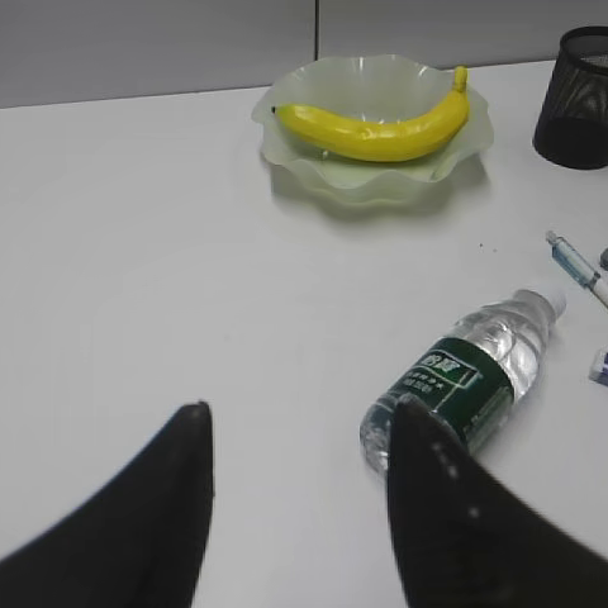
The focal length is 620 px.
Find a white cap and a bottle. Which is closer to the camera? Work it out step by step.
White cap: pixel (551, 291), depth ≈ 43.1 cm
Bottle: pixel (478, 370), depth ≈ 35.5 cm
Depths: 35.5 < 43.1
Closer: bottle
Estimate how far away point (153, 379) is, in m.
0.425
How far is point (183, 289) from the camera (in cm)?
48.4
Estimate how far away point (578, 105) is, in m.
0.548
